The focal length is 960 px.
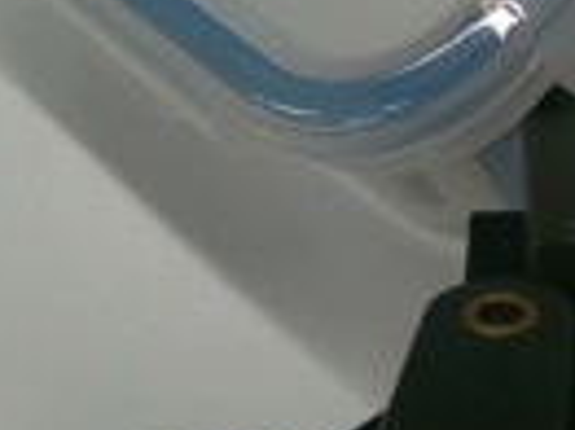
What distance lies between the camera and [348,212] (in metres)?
0.14

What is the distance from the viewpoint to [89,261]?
16.0 centimetres

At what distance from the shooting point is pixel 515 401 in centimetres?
6.2

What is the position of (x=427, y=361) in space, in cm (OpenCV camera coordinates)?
(1.0, 1.0, 6.7)

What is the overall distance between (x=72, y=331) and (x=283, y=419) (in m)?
0.04

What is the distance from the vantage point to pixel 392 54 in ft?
0.35

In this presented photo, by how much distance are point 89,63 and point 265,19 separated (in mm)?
65

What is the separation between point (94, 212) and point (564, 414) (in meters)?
0.11

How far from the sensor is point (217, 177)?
0.16 meters

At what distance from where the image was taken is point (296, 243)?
0.15m

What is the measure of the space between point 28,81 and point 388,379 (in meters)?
0.09

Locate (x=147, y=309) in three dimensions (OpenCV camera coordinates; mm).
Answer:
(-20, 14, 153)

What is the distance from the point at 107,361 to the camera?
0.15 metres

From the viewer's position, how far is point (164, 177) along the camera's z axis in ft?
0.53

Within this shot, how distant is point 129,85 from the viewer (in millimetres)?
170

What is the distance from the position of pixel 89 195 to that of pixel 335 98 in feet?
0.21

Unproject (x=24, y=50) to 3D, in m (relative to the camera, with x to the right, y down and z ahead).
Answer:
(-0.045, -0.030, 0.183)

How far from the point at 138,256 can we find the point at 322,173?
1.22 inches
